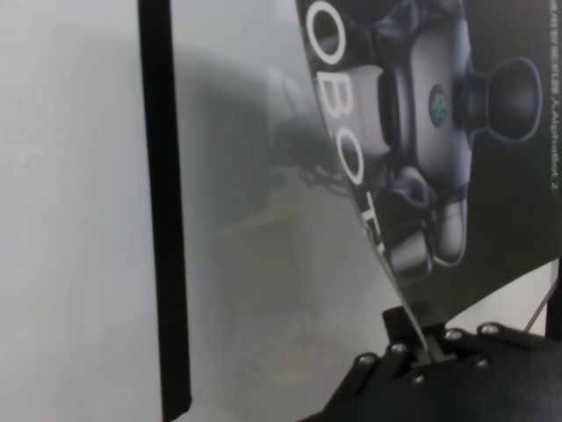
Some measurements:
**What depth does the camera see the surface at (39, 31) at, in centimetres?**
15.7

**How far does the camera sit from the surface at (25, 84), in centimetres?**
15.5

**depth check: the surface at (342, 192) vs the surface at (241, 62), which is farther**
surface at (342, 192)

**Measure how far the surface at (294, 290) and the surface at (241, 62) are from each other. [centimetres]**
12.0

**How far off is the surface at (158, 105) from whoever took this picture, in centimetres?**
19.5

